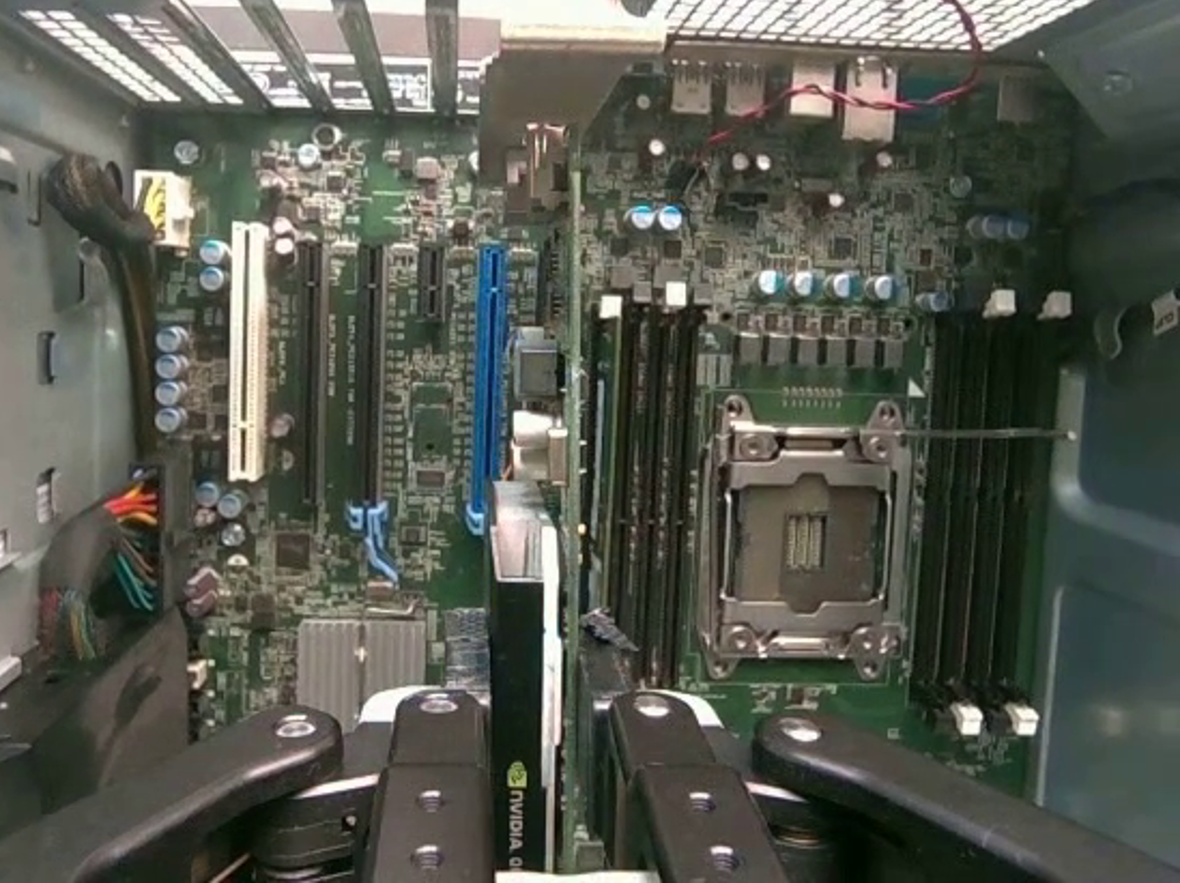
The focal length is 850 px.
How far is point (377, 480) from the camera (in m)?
0.288
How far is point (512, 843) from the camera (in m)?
0.123
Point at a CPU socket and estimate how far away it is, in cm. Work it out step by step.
Location: (804, 501)
Edges: (798, 657), (807, 425)
Size in pixels = sqrt((807 - 798)^2 + (657 - 425)^2) = 232 px
Actual size: about 8.4 cm
Depth = focal length * actual size / size in pixels = 850 * 8.4 / 232 = 30.8 cm
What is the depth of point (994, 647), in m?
0.307
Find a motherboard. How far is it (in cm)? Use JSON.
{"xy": [781, 329], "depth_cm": 29.8}
